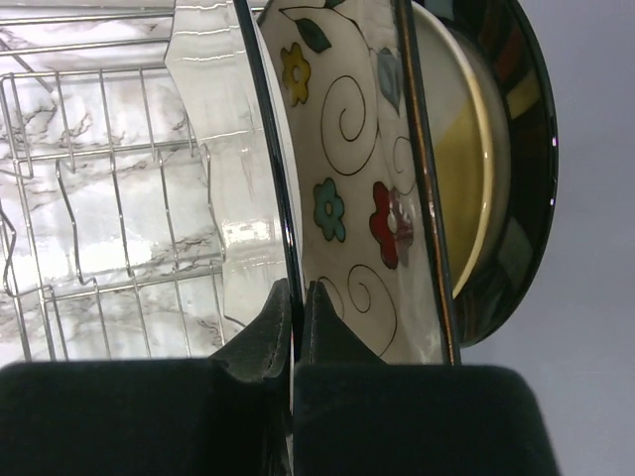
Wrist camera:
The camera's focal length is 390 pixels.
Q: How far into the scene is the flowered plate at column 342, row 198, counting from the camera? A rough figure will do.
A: 8 in
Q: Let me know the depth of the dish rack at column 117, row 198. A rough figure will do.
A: 13 in
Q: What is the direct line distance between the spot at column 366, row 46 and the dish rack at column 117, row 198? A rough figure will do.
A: 10 in
